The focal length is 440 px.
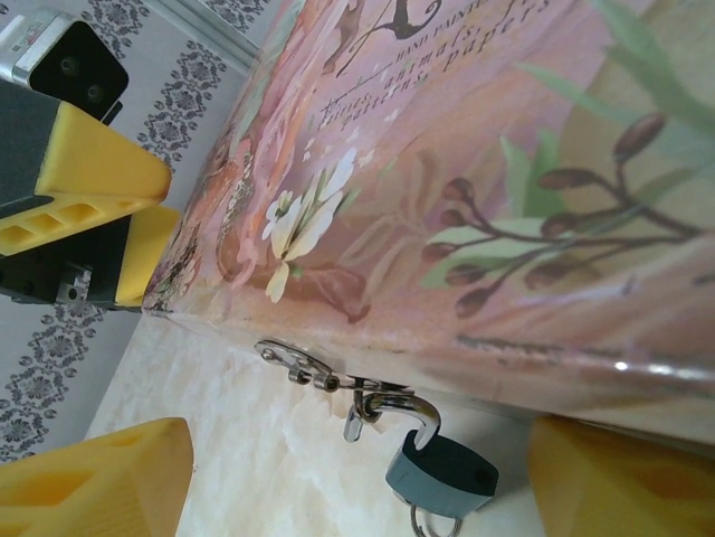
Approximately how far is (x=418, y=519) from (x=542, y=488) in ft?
0.207

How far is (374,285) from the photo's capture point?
0.062m

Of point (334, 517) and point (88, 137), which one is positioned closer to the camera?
point (88, 137)

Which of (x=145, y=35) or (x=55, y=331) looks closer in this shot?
(x=55, y=331)

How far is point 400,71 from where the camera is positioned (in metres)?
0.083

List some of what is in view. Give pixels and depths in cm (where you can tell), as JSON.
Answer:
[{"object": "hasp", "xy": [296, 363]}, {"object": "marbled table", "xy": [258, 449], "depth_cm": 22.9}, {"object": "pink tin", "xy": [469, 168], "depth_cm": 5.5}, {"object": "wire ring", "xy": [430, 524]}]

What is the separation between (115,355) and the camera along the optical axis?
2.114 feet

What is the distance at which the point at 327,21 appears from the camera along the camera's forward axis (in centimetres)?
13.8

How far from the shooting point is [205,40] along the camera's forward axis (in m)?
0.715

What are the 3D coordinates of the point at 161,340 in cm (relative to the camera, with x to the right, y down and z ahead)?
(-20.9, 7.2, 46.6)

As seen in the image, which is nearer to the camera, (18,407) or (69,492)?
(69,492)

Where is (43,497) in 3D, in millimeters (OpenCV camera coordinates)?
(-51, 36, 70)

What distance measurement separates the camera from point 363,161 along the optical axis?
0.080 metres

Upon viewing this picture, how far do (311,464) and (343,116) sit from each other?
152mm

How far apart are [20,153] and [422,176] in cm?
13.9

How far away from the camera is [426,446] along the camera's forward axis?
0.118m

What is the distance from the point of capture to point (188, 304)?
0.412 ft

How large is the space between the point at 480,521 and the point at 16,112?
191 millimetres
